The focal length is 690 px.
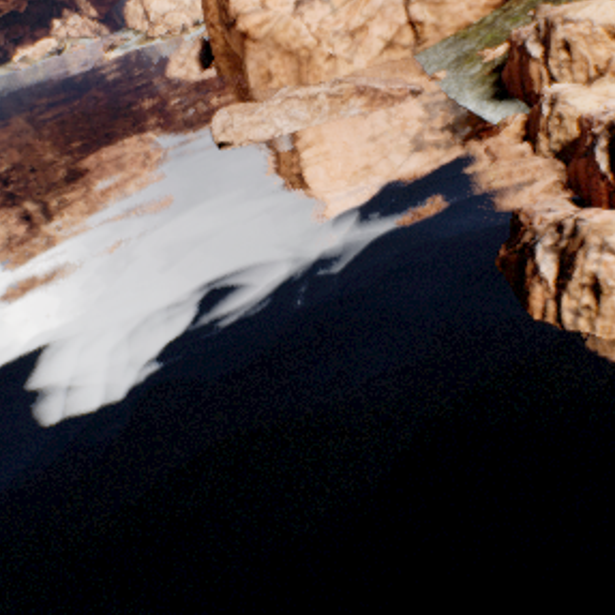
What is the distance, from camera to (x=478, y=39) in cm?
4364

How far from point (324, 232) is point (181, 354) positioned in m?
8.32

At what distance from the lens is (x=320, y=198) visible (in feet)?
100

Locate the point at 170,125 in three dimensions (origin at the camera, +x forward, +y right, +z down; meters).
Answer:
(50.94, -10.65, -14.12)

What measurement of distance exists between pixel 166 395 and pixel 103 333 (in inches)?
218

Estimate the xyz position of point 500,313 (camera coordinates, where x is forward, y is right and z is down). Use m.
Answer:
(19.78, 5.37, 0.07)

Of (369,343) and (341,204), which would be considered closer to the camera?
(369,343)

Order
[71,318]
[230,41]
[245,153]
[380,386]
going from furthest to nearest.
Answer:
[230,41]
[245,153]
[71,318]
[380,386]

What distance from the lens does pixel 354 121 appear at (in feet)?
129

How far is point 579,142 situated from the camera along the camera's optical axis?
25286 mm

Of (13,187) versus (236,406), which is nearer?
(236,406)

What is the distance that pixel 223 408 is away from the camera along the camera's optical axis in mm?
19256

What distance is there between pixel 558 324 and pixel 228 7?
45721 mm

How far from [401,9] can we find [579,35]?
80.2ft

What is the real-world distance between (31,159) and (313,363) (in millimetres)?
42018

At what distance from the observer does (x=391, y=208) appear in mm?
27638

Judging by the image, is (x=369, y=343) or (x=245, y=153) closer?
(x=369, y=343)

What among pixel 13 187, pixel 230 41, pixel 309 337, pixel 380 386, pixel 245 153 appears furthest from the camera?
pixel 230 41

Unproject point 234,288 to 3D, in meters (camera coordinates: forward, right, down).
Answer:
(25.15, -2.72, -0.81)

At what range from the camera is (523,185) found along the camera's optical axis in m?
26.4

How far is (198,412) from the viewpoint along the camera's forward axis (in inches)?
763

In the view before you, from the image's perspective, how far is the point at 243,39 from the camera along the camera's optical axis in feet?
177

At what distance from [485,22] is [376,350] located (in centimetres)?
3503
